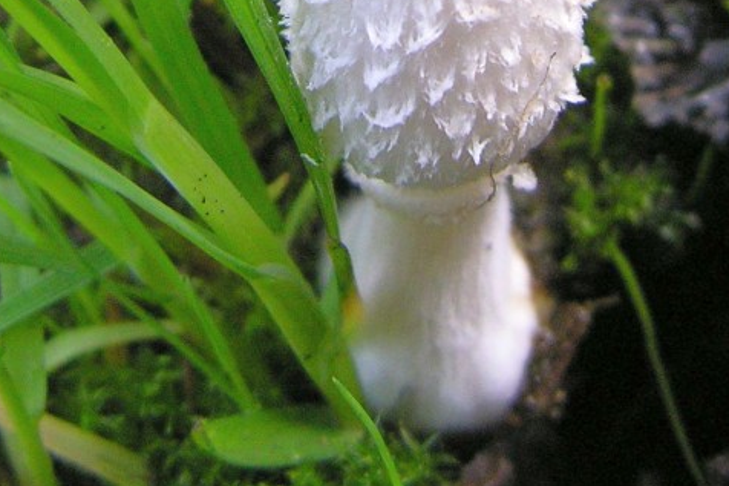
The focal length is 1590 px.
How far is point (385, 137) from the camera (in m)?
0.172
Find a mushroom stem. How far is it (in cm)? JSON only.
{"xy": [440, 308], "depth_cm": 20.5}
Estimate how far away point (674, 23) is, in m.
0.228
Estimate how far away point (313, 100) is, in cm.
17.9
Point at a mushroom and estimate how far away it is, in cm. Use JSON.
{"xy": [434, 65], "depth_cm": 16.6}
